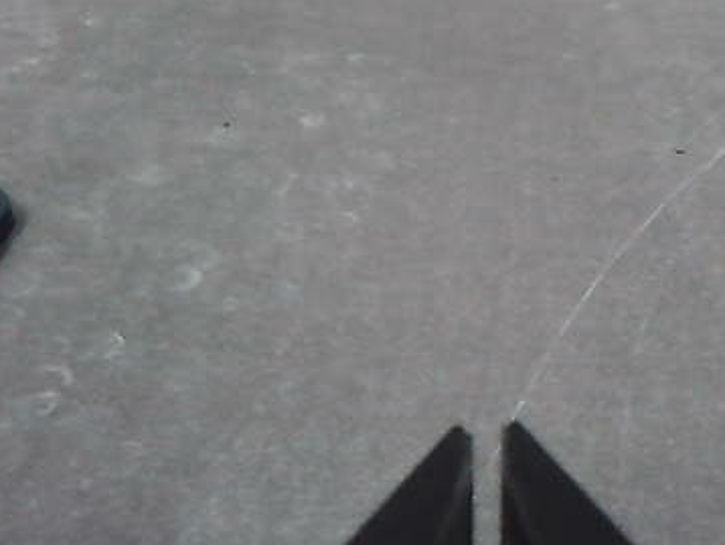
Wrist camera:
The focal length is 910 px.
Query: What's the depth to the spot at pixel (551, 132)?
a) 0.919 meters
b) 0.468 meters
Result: b
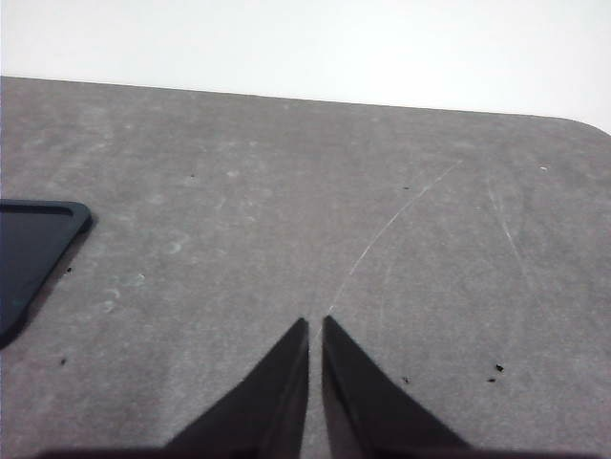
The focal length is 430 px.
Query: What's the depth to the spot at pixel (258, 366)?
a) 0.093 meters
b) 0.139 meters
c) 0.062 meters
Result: a
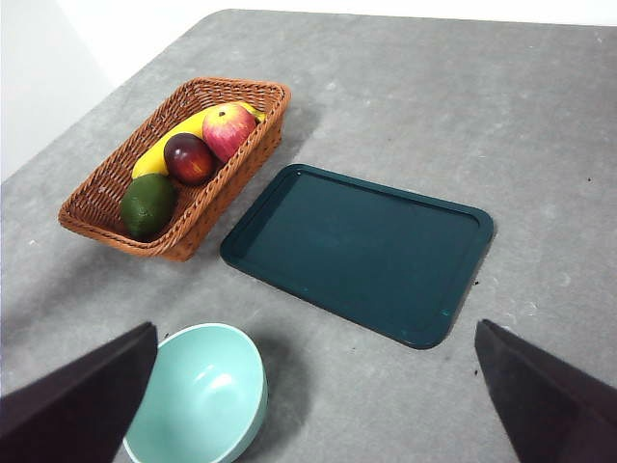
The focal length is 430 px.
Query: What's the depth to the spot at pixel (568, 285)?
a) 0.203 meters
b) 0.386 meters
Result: b
